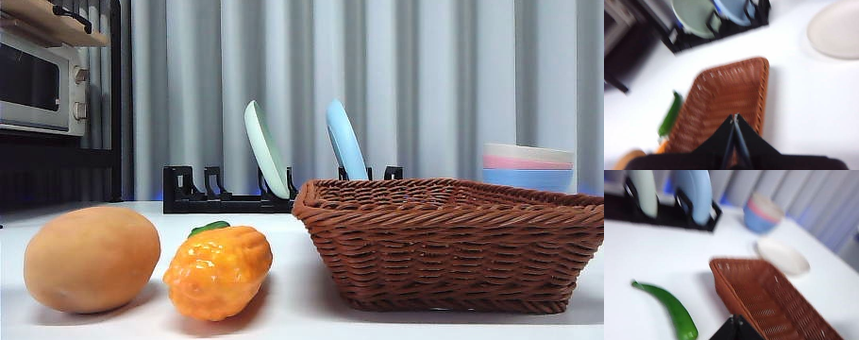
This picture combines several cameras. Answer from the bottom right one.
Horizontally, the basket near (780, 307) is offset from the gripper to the right.
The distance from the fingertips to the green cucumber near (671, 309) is 29 cm.
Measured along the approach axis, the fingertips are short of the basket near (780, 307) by 36 cm.
